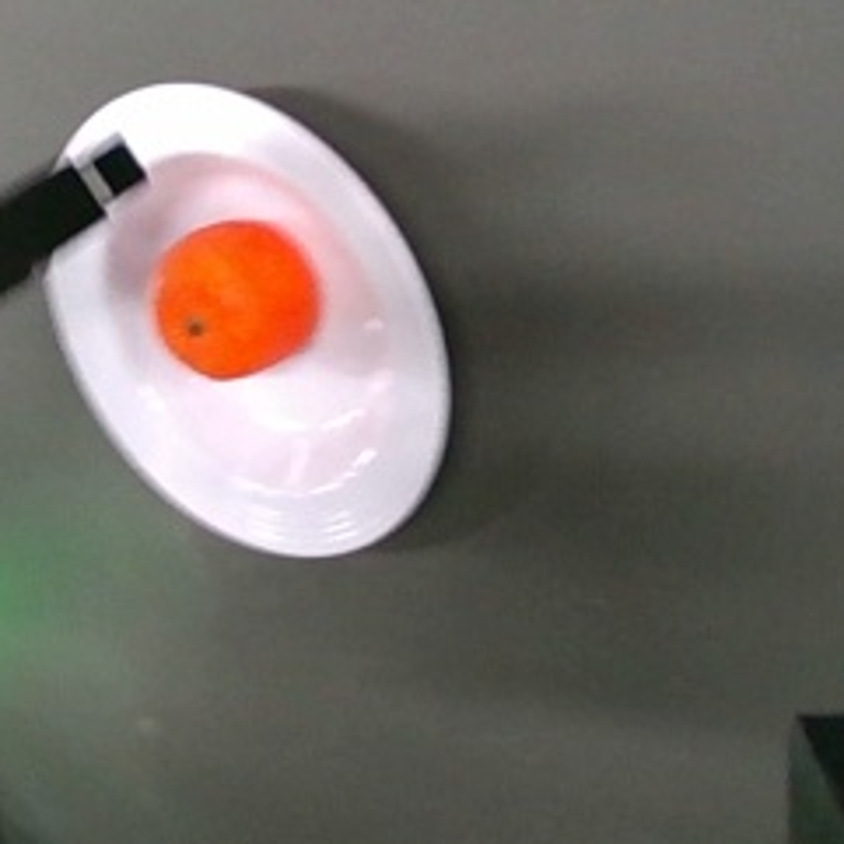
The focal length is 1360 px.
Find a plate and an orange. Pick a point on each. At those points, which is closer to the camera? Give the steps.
Plate: pixel (299, 457), depth ~ 60.5 cm
Orange: pixel (239, 288), depth ~ 54.6 cm
Comparison: 54.6 < 60.5
Closer to the camera: orange
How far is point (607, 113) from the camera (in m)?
0.481
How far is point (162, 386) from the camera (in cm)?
63.5
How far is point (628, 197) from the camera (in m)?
0.489
